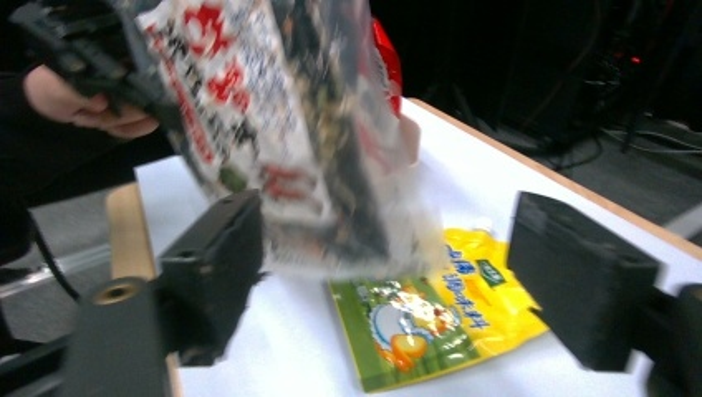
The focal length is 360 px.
The surface at <461, 184> and the surface at <633, 95> differ in depth, and the closer of them is the surface at <461, 184>.
The surface at <524, 65> sits 144 centimetres from the camera.
The distance from the camera to the surface at <444, 66> is 157 centimetres.
The distance from the camera to the surface at <484, 186> is 49 centimetres.
